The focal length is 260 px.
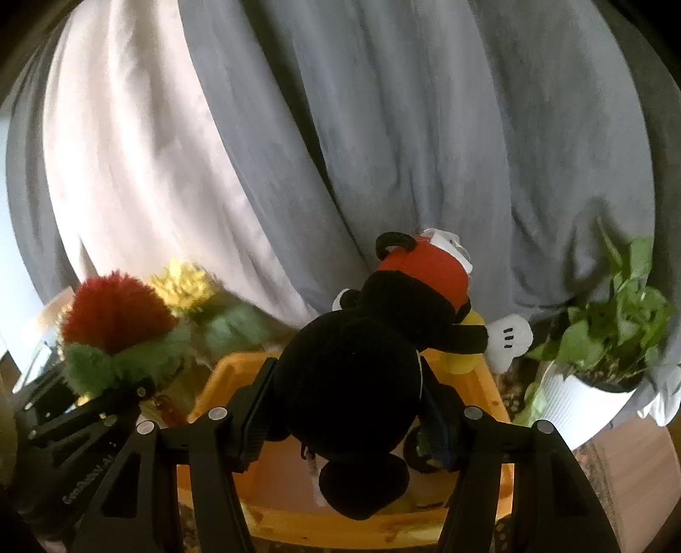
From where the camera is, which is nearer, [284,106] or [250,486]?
[284,106]

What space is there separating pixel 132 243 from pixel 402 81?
451mm

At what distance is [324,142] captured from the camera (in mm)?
234

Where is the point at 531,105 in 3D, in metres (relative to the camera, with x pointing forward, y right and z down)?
(0.178, 0.206, -0.206)

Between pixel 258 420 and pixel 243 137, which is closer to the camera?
pixel 258 420

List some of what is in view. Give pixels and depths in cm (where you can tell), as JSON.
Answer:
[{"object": "orange bin", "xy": [489, 382], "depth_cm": 20.3}, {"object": "white pot", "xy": [596, 361]}, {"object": "red plush", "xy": [114, 315]}]

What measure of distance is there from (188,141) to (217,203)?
0.11 m

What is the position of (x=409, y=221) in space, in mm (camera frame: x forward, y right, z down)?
(281, 71, -79)

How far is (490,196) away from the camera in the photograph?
0.20 metres

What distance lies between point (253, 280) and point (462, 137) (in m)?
0.31

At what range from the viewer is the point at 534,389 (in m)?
0.20

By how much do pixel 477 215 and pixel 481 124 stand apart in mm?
86

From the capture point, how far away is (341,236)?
274mm

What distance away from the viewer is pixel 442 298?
0.10 meters

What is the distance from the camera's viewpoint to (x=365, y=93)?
0.20 meters

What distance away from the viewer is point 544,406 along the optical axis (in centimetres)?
18.4

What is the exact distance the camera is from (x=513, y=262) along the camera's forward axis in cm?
33.3

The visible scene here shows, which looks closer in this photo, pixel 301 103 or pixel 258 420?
pixel 258 420
